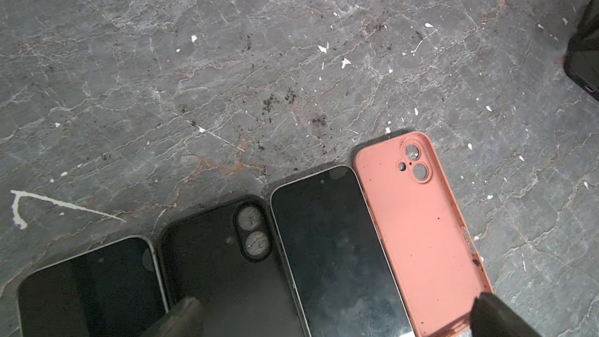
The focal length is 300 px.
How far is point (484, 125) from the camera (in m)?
0.302
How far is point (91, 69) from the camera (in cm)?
22.6
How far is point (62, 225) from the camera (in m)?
0.193
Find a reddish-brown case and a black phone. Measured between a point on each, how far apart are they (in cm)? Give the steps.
Reddish-brown case: at (432, 254), depth ≈ 24.7 cm
Black phone: at (355, 315), depth ≈ 21.8 cm
Gap in the image plane ≈ 7.3 cm
Depth gap = 24.7 - 21.8 = 2.9 cm
Total distance = sqrt(gap in the image plane^2 + depth gap^2) = sqrt(7.3^2 + 2.9^2) = 7.9 cm
